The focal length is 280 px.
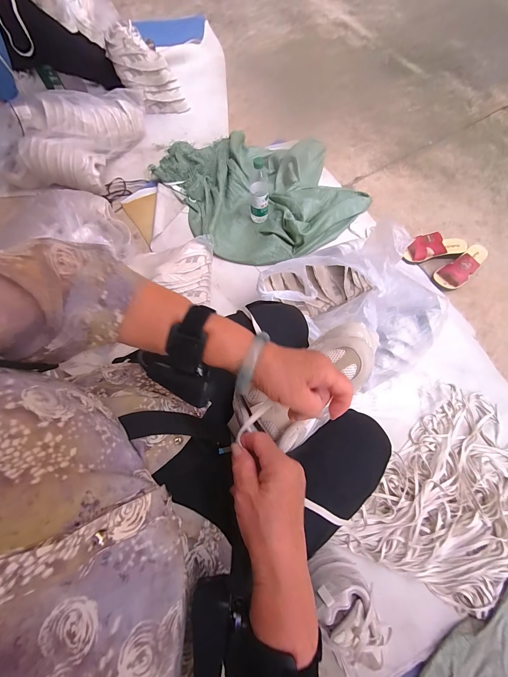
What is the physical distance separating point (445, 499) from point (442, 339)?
0.438 metres

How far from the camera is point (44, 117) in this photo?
1015mm

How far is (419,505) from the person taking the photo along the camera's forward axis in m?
0.674

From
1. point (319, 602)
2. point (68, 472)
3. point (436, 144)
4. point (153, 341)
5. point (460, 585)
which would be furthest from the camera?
point (436, 144)

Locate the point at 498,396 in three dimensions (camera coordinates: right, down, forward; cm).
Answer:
(72.4, 17.0, 81.9)

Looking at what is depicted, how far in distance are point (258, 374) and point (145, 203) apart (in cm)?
107.0

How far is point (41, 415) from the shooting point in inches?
6.89

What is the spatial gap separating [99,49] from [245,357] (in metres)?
1.729

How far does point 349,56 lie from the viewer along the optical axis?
1.471 m

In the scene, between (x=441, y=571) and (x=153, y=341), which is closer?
(x=153, y=341)

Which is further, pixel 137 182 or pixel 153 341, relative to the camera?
pixel 137 182

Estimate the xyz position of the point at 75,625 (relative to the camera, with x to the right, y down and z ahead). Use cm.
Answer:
(-9.7, 15.6, 15.1)

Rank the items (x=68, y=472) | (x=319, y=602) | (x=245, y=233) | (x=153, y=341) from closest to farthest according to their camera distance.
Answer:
1. (x=68, y=472)
2. (x=153, y=341)
3. (x=319, y=602)
4. (x=245, y=233)

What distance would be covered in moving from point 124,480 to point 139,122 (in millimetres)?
1422

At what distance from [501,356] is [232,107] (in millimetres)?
1459

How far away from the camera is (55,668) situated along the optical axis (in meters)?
0.133

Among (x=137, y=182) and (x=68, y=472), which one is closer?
(x=68, y=472)

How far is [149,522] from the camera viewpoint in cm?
19.3

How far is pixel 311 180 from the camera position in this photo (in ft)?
3.612

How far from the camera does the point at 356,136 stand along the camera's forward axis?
121.5 centimetres

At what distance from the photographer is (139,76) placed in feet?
3.718

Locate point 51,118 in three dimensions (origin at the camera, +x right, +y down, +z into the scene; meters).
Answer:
(-0.726, -0.789, 0.991)

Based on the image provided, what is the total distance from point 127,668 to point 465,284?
1190 mm
